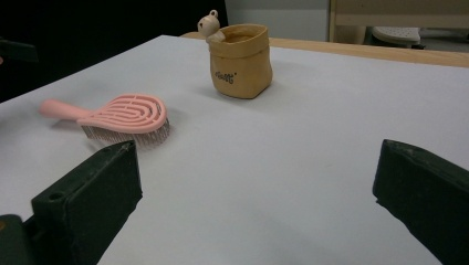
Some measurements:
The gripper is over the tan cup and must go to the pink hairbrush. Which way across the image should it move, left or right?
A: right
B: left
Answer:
B
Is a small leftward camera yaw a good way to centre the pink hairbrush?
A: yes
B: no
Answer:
A
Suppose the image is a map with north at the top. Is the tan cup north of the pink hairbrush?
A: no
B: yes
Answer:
B
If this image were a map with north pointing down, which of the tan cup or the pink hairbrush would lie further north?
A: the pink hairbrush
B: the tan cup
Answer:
A
